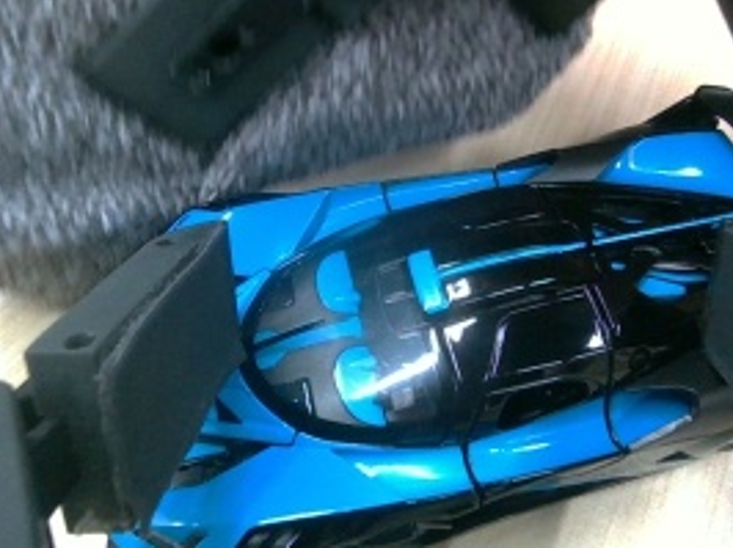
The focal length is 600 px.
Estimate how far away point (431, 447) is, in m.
0.092
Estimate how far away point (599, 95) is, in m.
0.184
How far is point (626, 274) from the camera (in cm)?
10.3
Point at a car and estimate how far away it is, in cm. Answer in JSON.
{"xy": [475, 375], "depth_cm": 9.3}
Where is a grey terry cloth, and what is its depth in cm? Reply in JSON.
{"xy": [1, 183], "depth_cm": 10.3}
